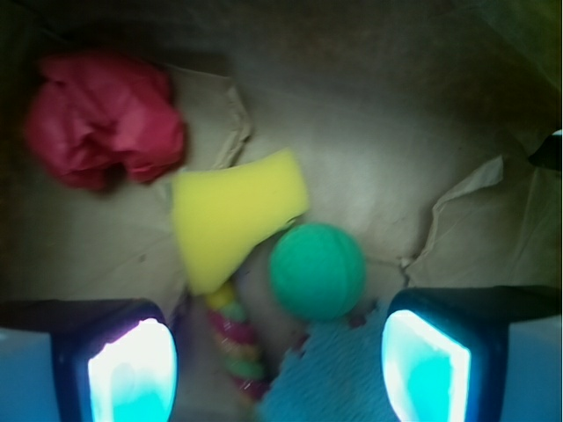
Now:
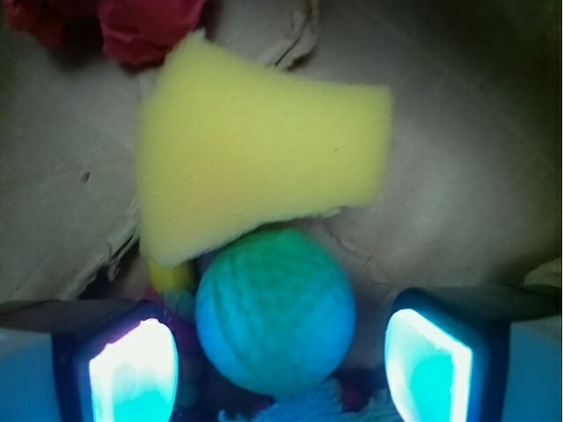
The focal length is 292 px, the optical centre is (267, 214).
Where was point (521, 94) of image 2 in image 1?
[387, 100]
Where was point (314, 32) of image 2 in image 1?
[248, 122]
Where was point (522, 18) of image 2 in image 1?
[366, 58]
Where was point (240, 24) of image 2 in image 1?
[202, 130]
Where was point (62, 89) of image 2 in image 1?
[105, 209]
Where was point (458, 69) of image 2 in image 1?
[342, 103]
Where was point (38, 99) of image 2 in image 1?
[92, 222]
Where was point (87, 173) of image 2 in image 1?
[142, 255]
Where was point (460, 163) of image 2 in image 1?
[367, 157]
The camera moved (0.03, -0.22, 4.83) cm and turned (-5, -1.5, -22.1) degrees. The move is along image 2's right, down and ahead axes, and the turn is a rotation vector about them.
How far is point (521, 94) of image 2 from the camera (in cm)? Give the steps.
In image 1: (387, 100)
Lens distortion: too large to triangulate
Depth by eye: about 8.1 cm
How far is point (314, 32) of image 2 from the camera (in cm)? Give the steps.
In image 1: (248, 122)
Lens distortion: too large to triangulate
Depth by eye: about 8.1 cm
